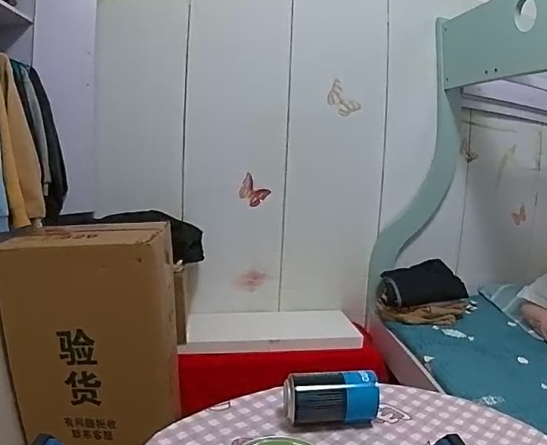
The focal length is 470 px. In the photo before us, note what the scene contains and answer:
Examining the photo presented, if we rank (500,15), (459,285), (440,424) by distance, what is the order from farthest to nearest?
(459,285) → (500,15) → (440,424)

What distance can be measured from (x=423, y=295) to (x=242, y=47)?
3.856 ft

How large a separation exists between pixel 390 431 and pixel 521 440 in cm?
18.1

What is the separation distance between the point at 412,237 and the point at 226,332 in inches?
34.59

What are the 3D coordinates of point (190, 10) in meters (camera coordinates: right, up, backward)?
(-0.309, 0.855, -1.690)

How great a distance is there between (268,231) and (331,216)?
0.262m

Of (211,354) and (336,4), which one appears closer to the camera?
(211,354)

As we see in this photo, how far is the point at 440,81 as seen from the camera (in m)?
1.844

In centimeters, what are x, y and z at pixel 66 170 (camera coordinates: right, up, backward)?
(-77.1, 22.1, -163.2)

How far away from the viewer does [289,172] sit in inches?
72.29

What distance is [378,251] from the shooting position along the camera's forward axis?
1905 millimetres

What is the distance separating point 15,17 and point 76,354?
1256 millimetres

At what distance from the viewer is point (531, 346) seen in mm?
1471

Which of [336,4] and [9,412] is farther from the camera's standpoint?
[336,4]

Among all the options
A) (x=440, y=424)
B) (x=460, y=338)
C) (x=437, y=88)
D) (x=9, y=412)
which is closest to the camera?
(x=440, y=424)

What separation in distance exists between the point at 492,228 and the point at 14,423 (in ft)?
6.674

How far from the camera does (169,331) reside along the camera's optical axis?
48.31 inches

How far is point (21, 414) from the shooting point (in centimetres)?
110.1

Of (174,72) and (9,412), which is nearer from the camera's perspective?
(9,412)

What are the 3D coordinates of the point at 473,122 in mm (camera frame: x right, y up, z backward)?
(871, 466, -1885)

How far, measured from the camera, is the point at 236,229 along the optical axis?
1.837 metres

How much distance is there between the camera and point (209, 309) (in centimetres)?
186.4

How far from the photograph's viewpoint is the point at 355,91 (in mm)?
1821
